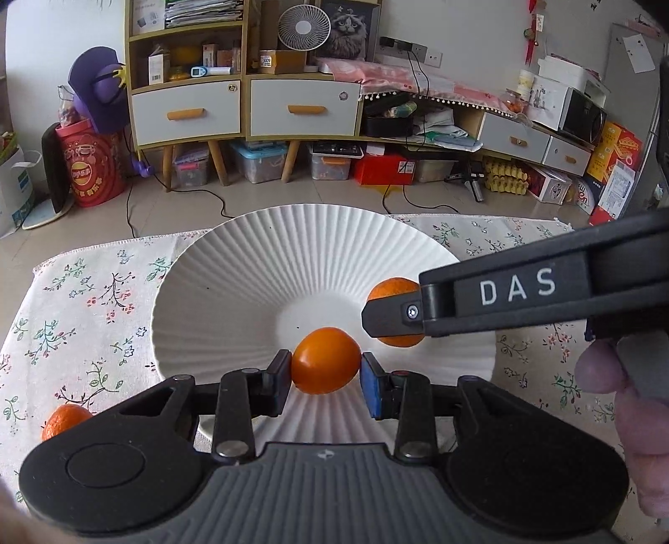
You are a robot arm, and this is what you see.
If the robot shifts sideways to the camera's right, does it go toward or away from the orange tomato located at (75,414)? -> away from
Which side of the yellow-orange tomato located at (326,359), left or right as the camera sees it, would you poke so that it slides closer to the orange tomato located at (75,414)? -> right
